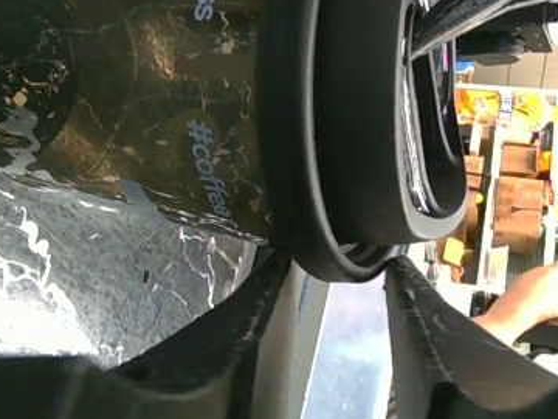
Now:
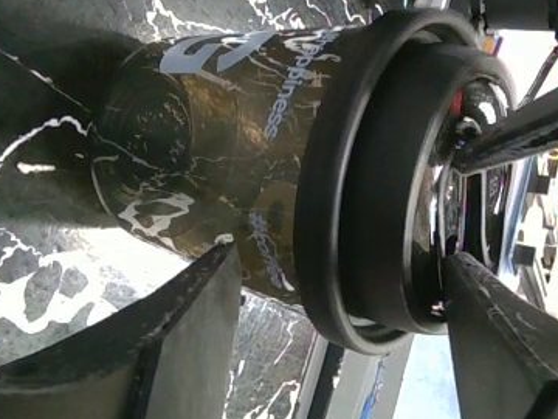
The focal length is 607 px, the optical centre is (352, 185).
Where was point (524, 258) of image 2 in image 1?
hidden
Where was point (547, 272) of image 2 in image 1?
hidden
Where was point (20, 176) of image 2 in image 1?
out of view
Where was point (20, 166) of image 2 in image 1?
out of view
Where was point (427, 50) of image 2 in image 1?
moved
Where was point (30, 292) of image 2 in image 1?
out of view
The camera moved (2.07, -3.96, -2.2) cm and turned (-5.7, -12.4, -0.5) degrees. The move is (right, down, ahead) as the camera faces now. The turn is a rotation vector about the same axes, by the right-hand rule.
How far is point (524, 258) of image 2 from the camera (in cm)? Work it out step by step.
Same point in image 1: hidden, so can't triangulate
Depth ≈ 84.5 cm
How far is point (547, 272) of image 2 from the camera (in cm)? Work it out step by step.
Same point in image 1: hidden, so can't triangulate
Depth ≈ 112.5 cm
